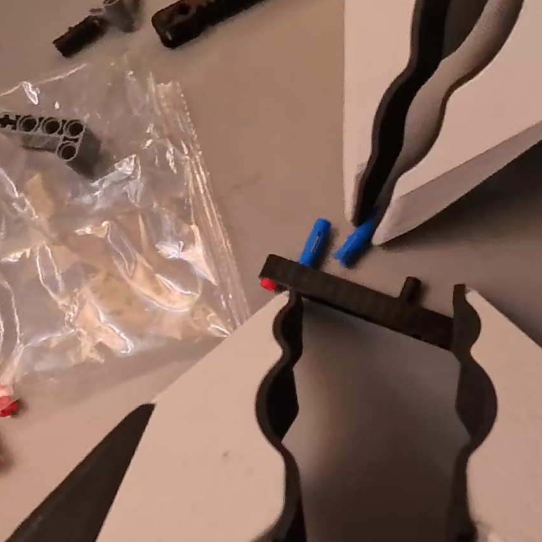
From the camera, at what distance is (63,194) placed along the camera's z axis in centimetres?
19.0

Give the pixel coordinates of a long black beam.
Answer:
[361,299]

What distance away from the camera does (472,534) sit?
0.061 metres

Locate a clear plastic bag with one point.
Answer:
(62, 240)

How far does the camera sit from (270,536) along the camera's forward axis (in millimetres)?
66

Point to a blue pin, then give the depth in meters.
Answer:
[314,241], 0.159 meters

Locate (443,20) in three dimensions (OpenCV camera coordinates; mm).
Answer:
(43, -59, 129)

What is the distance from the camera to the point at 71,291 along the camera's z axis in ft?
0.582

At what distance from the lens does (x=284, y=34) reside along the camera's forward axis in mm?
192

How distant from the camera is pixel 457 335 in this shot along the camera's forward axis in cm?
12.1

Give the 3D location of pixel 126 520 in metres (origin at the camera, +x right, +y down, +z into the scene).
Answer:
(-0.019, 0.035, 0.073)

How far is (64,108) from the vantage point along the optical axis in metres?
0.201

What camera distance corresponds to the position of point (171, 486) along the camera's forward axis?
3.03 inches
